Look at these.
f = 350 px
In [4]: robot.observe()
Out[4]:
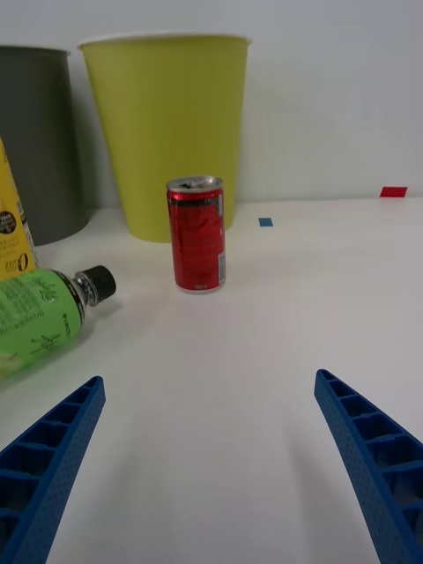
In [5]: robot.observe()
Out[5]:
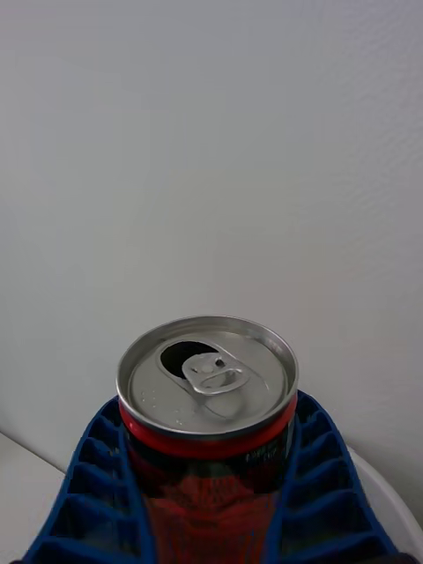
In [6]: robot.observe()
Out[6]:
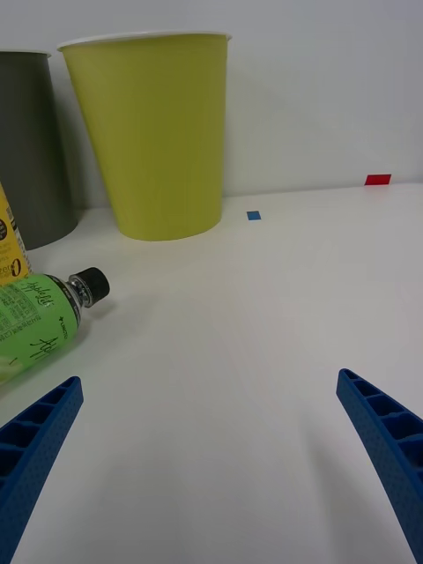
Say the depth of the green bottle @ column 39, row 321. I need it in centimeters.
25 cm
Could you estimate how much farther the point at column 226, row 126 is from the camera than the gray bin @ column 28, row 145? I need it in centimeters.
13 cm
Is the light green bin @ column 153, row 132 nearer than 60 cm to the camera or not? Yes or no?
yes
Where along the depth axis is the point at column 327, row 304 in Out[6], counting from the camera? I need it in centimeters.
32 cm
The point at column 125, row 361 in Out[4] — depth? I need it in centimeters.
26 cm
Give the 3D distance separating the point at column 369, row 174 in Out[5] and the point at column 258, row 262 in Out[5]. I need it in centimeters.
8 cm
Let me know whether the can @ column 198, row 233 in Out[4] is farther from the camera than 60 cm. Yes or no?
no
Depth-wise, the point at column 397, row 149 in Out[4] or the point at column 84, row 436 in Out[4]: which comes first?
the point at column 84, row 436 in Out[4]
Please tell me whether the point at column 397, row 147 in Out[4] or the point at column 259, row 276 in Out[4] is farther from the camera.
the point at column 397, row 147 in Out[4]
